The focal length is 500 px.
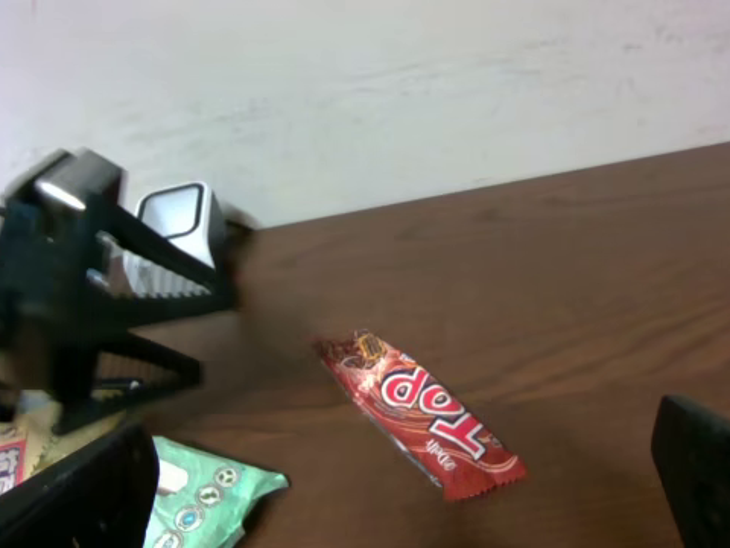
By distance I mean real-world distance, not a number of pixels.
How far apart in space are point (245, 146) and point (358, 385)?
1.136 feet

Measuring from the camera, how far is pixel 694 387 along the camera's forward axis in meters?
0.283

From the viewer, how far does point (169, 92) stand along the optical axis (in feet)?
1.760

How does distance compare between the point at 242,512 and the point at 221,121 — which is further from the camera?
the point at 221,121

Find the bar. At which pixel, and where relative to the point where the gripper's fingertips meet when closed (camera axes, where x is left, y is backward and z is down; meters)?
(425,414), offset (-0.031, -0.195, 0.049)

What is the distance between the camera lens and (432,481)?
272 mm

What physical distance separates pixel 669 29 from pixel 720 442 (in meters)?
0.551

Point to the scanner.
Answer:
(175,229)

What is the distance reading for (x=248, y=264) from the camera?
546 millimetres

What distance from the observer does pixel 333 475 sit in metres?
0.292

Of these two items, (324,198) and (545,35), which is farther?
(324,198)

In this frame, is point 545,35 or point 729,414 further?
point 545,35

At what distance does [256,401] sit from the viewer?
1.182 ft

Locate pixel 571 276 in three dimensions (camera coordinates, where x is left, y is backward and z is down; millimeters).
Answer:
(-171, -400, 2)

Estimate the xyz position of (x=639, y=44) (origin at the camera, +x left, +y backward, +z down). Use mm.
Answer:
(-281, -487, -235)

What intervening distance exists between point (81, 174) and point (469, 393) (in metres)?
0.258

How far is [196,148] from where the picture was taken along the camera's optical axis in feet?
1.865

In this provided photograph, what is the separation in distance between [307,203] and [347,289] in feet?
0.595

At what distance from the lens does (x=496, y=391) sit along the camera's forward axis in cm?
31.6
